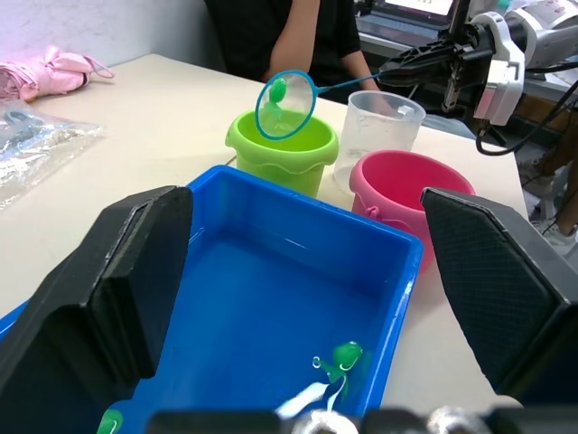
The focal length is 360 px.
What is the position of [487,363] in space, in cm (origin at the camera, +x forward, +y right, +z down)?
(7.0, 4.0, 3.0)

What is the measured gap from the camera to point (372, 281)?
302 mm

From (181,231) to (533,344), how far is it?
7.6cm

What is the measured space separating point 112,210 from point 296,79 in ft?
1.032

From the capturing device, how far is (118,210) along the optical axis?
0.071m

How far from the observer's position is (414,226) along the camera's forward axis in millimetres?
297

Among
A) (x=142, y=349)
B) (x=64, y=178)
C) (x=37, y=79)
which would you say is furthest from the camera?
(x=37, y=79)

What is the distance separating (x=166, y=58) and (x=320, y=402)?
83.8cm

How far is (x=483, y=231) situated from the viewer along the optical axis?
7.1 cm

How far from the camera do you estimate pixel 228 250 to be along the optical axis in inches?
13.26

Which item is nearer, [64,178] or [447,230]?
[447,230]

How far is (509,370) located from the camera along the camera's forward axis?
0.211 feet

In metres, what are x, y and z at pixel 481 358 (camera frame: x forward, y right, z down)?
(0.072, 0.040, 0.030)

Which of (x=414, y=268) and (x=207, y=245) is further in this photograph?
(x=207, y=245)

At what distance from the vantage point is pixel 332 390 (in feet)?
0.778

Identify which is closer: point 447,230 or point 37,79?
point 447,230

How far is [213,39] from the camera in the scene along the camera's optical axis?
94.2 cm

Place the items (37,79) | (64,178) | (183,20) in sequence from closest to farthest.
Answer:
(64,178) → (37,79) → (183,20)

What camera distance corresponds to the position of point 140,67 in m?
0.792

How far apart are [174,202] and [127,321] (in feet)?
0.097

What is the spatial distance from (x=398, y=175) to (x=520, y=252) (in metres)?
0.323

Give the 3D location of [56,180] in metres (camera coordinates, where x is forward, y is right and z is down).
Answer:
(0.420, -0.274, -0.041)
